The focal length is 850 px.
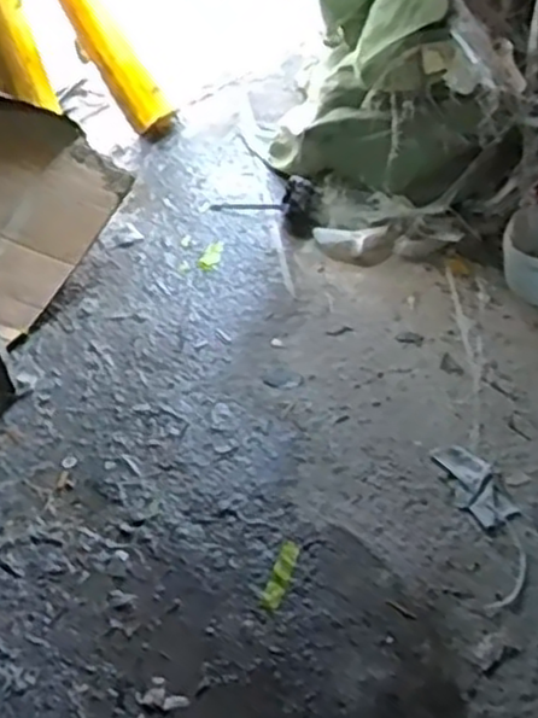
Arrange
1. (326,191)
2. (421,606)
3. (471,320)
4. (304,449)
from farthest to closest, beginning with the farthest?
(326,191)
(471,320)
(304,449)
(421,606)

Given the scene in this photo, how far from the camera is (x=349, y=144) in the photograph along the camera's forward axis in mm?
1580

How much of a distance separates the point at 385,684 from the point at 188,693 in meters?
0.231

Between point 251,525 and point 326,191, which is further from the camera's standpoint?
point 326,191

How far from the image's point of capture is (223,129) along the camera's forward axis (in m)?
1.878

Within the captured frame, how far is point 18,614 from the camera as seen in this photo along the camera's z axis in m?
1.067

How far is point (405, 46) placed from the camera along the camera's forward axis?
5.018 feet

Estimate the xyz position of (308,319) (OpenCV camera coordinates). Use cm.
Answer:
(6.6, -6.7, 143.8)

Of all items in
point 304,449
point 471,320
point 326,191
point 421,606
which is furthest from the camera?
point 326,191

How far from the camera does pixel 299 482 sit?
1.198 m

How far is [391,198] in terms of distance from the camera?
5.135 feet

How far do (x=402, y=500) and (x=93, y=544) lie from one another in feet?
1.393

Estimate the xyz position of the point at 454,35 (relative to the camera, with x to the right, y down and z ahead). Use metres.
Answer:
(0.325, -0.567, 1.507)

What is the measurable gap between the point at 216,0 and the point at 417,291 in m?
1.289

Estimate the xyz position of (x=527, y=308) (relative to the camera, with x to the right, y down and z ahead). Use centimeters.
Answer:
(44.4, -8.7, 146.0)

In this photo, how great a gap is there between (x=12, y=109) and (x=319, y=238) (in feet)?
2.065

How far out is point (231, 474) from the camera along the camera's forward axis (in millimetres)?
1212

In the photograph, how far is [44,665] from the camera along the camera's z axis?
1020 mm

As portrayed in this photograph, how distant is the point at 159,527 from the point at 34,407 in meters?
0.313

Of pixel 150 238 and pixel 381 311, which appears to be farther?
pixel 150 238

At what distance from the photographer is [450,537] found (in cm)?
112.5

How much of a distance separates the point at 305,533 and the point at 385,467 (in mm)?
156

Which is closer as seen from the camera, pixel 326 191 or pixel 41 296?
pixel 41 296
